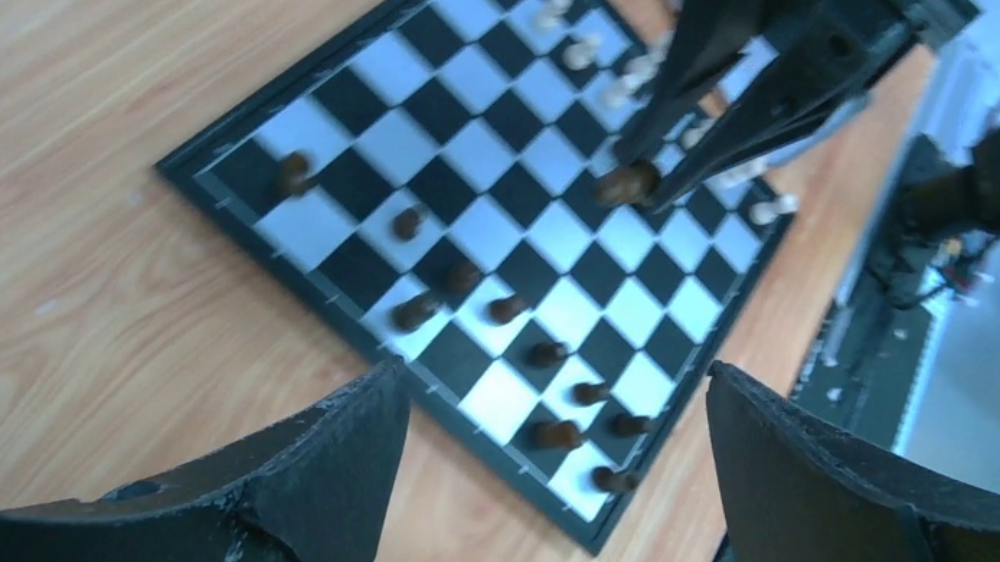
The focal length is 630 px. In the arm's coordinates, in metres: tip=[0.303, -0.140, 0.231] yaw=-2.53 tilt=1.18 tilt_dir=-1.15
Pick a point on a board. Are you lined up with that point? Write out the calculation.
Board: pixel (438, 118)
Spot straight below the gripper: (391, 420)
Gap right in the picture ≈ 0.011 m
Gap up in the picture ≈ 0.178 m
Picture right, in the arm's axes = (cos(yaw), sin(yaw)) = (cos(-2.53), sin(-2.53)) = (-0.819, -0.574)
Picture up, in the arm's axes = (-sin(yaw), cos(yaw)) = (0.574, -0.819)
Move = gap right × picture right + gap up × picture up = 0.011 × (-0.819, -0.574) + 0.178 × (0.574, -0.819) = (0.093, -0.152) m
Goal = tip + move = (0.303, -0.140) + (0.093, -0.152) = (0.396, -0.292) m
Distance to move = √(0.093² + (-0.152)²) = 0.178 m
Lined up (within 0.02 m)? 0.178 ≥ 0.02, so no
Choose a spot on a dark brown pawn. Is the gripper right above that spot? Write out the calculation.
Dark brown pawn: pixel (613, 482)
Spot straight below the gripper: (391, 420)
Gap right in the picture ≈ 0.124 m
Gap up in the picture ≈ -0.033 m
Picture right, in the arm's axes = (cos(yaw), sin(yaw)) = (cos(-2.53), sin(-2.53)) = (-0.819, -0.574)
Picture up, in the arm's axes = (-sin(yaw), cos(yaw)) = (0.574, -0.819)
Move = gap right × picture right + gap up × picture up = 0.124 × (-0.819, -0.574) + (-0.033) × (0.574, -0.819) = (-0.120, -0.044) m
Goal = tip + move = (0.303, -0.140) + (-0.120, -0.044) = (0.183, -0.184) m
Distance to move = √((-0.120)² + (-0.044)²) = 0.128 m
Lined up (within 0.02 m)? 0.128 ≥ 0.02, so no
